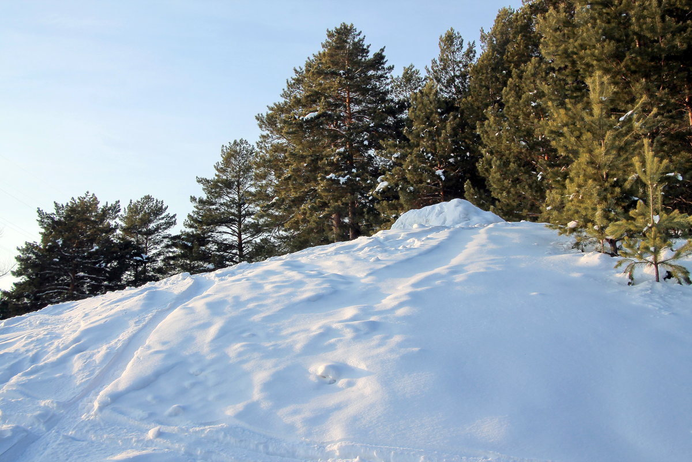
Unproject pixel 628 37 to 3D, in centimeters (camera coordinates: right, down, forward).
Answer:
(737, -505, 1062)

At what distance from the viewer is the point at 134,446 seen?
323 cm

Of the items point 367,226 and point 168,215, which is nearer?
point 367,226

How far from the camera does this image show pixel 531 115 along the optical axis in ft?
45.1

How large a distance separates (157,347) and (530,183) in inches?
506

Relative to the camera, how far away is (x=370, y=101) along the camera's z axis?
19.8 metres

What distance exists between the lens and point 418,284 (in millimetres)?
5898

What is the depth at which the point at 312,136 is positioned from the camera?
62.9 ft

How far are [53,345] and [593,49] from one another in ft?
44.2

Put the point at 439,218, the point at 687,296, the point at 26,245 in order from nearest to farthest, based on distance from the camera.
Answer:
1. the point at 687,296
2. the point at 439,218
3. the point at 26,245

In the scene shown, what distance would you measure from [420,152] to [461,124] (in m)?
2.43

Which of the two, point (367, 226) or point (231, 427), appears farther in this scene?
point (367, 226)

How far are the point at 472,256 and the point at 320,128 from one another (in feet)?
44.7

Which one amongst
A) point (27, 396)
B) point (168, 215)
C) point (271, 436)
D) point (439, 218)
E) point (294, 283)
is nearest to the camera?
point (271, 436)

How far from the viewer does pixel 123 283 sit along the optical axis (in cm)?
2356

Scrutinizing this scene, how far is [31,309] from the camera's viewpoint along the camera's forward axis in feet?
68.7

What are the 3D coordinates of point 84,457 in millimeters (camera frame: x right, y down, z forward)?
(-2017, 1741, 3139)

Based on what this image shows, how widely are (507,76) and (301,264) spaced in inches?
541

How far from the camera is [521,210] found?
14.1 meters

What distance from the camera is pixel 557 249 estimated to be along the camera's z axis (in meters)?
7.15

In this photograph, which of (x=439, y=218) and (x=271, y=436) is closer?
(x=271, y=436)

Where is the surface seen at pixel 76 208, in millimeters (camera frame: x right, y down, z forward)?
(-14801, -1253, 22391)

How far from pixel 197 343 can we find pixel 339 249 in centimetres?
463
